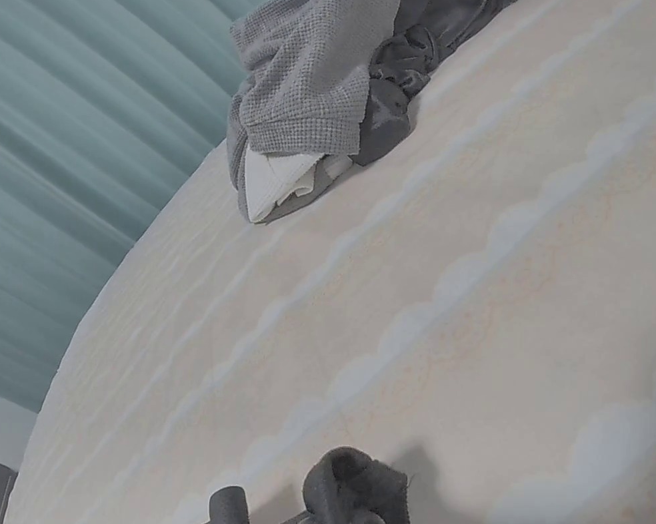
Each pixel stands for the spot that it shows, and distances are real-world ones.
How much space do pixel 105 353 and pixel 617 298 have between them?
2.065 ft

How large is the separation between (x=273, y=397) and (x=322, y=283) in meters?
0.07

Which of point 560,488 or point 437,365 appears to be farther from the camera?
point 437,365

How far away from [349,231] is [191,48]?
132.1 centimetres

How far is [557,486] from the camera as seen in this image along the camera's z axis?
0.06 m

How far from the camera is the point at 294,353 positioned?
165 millimetres

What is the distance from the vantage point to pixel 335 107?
212 mm

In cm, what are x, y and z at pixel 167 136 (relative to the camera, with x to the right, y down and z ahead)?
(-61.7, -51.0, 128.5)

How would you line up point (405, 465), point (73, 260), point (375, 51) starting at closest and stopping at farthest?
point (405, 465)
point (375, 51)
point (73, 260)

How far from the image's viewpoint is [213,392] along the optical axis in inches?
7.66

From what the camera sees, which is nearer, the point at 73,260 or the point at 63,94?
the point at 63,94

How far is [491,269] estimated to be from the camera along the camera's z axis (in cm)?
12.0

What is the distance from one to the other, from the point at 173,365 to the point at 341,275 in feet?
0.58

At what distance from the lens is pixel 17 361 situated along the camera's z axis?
5.174ft

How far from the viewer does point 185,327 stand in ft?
0.95

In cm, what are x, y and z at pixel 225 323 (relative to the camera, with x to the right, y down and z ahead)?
(-7.3, 4.2, 23.7)

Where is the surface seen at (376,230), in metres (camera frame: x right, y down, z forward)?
(0.025, -0.017, 0.183)

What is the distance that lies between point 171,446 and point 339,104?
242 mm

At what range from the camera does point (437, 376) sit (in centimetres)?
10.7

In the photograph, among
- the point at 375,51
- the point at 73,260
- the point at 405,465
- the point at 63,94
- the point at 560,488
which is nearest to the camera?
the point at 560,488

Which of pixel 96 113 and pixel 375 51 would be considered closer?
pixel 375 51

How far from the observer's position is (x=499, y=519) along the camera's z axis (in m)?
0.07

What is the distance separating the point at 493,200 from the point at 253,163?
0.20m
